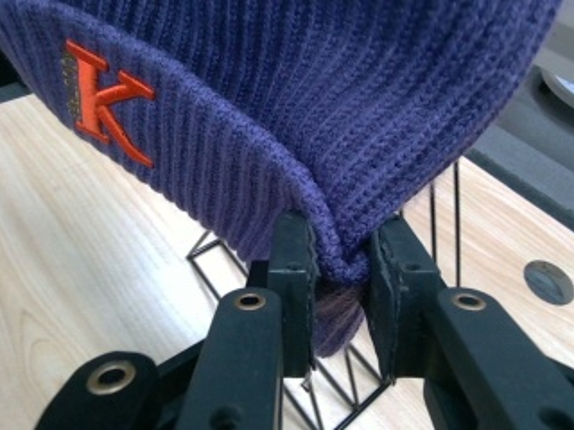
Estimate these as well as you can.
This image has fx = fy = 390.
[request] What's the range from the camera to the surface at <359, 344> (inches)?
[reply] 12.5 inches.
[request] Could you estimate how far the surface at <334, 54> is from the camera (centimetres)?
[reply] 9.7 centimetres.
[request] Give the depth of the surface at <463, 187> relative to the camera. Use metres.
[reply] 0.440 metres.
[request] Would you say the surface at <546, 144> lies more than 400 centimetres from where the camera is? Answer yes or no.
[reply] No.
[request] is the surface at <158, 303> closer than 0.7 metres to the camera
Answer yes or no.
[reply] Yes.
